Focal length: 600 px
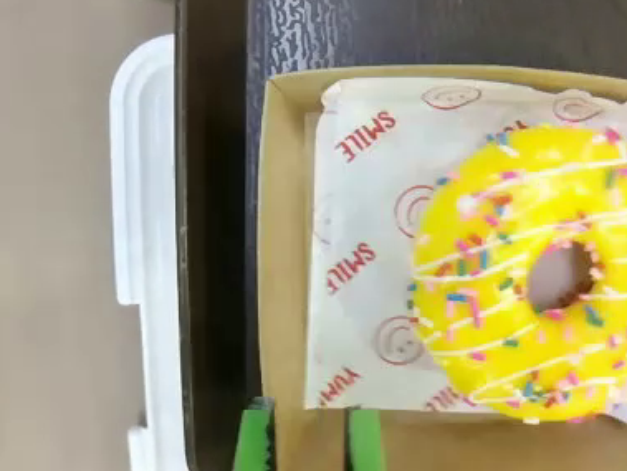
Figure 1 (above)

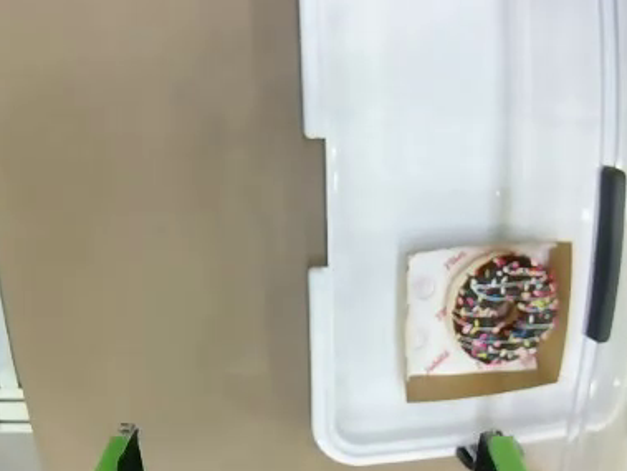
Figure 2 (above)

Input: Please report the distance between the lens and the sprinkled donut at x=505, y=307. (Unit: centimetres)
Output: 46 centimetres
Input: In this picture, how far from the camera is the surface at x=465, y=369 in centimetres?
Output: 50 centimetres
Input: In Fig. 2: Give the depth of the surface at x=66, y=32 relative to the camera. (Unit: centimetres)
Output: 41 centimetres
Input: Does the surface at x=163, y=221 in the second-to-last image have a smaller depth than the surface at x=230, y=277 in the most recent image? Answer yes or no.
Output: Yes
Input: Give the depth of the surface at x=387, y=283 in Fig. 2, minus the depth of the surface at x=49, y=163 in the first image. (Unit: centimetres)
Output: 8 centimetres
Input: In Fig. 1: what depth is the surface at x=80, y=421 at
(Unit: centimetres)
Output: 44 centimetres
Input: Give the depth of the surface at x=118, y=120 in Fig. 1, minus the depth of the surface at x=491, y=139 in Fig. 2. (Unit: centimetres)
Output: -9 centimetres
